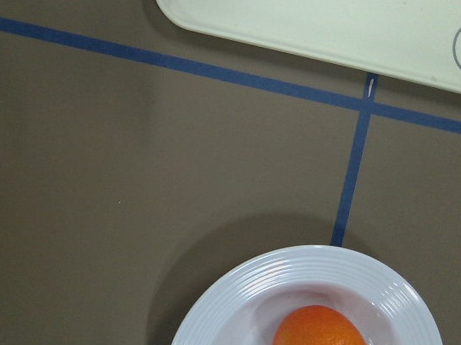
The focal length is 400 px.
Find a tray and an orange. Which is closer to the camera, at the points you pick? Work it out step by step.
Tray: at (380, 15), depth ≈ 32.4 cm
Orange: at (316, 337), depth ≈ 28.2 cm
Compare the depths: 28.2 < 32.4
Closer to the camera: orange
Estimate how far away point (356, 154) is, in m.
0.329
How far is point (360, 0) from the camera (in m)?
0.322
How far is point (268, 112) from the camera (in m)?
0.321
